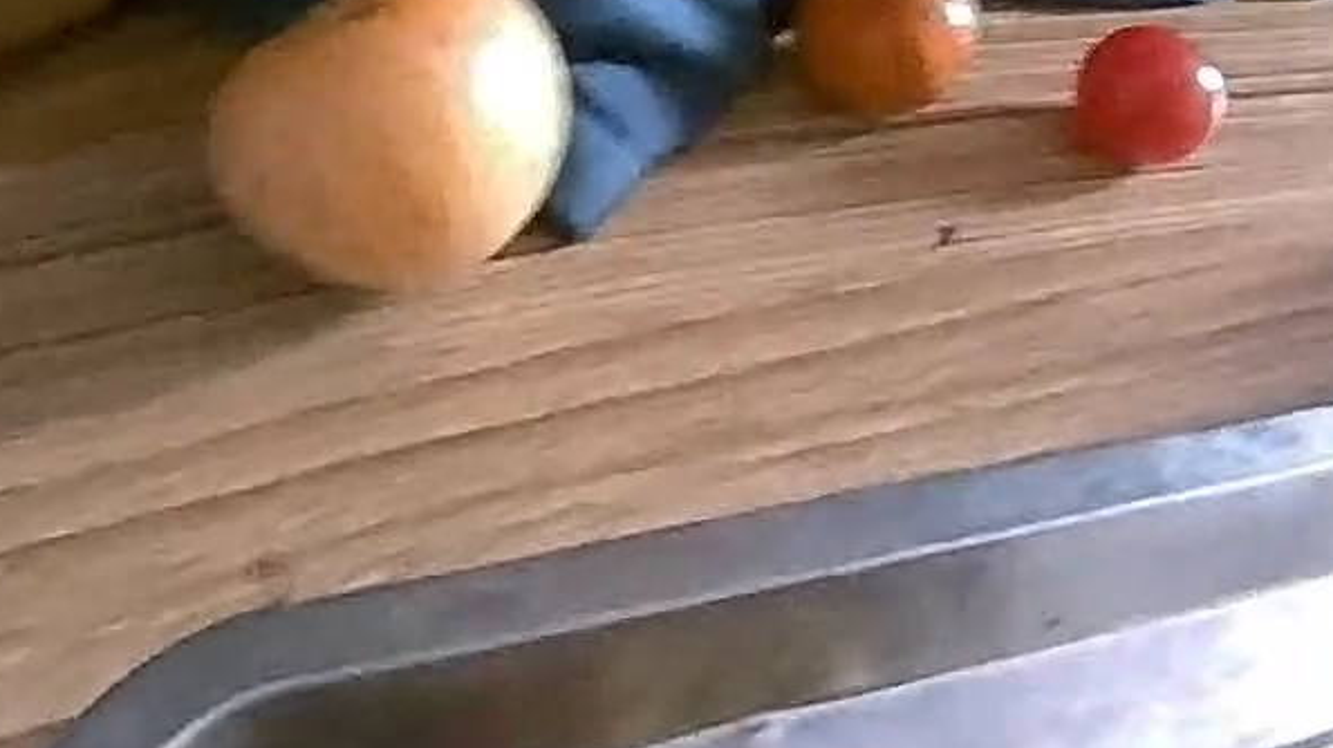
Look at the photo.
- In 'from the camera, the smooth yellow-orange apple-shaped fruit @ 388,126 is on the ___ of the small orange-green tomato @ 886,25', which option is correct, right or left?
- Left
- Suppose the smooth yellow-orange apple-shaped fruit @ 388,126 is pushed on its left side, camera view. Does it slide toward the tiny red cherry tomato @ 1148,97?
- Yes
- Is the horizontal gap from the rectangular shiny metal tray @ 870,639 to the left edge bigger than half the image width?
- Yes
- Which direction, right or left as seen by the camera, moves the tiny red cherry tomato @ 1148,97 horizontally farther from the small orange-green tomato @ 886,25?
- Right
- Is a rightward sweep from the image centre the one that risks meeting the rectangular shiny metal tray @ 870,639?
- Yes
